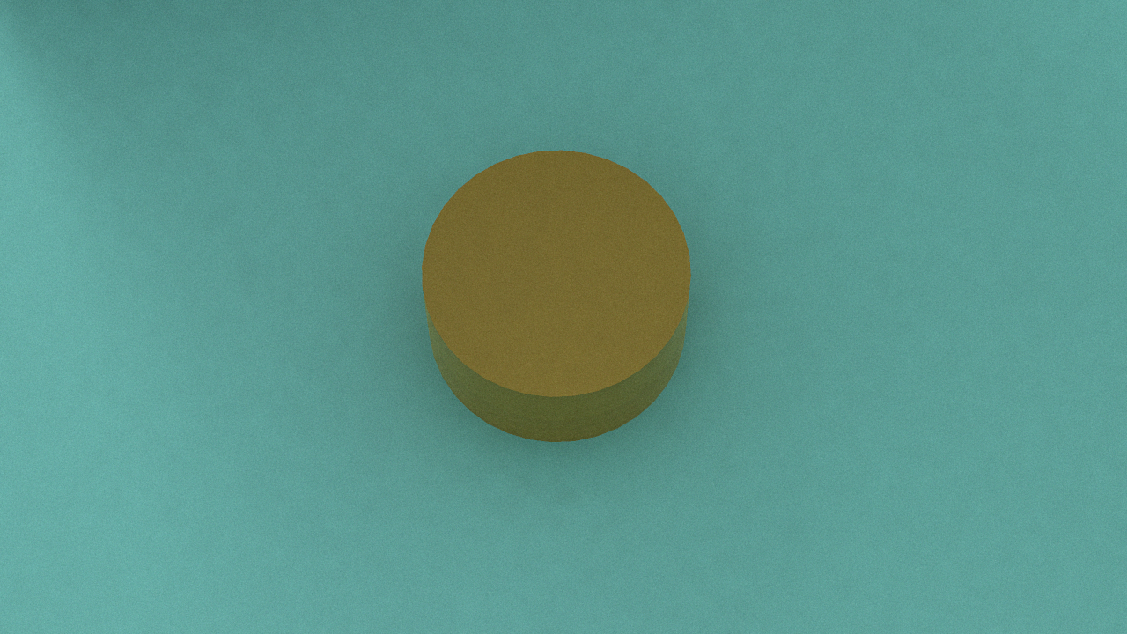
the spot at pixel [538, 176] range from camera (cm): 41.6
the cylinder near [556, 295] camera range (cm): 40.8
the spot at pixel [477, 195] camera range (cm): 41.5
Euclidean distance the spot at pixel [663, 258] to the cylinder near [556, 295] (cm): 1.8
